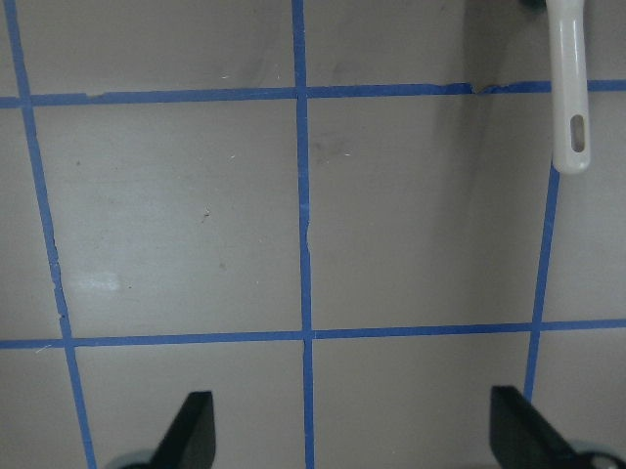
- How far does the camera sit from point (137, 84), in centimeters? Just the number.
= 39.9
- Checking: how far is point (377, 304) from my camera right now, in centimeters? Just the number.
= 46.4
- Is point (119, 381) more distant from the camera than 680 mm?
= No
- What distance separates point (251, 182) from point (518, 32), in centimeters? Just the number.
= 27.1
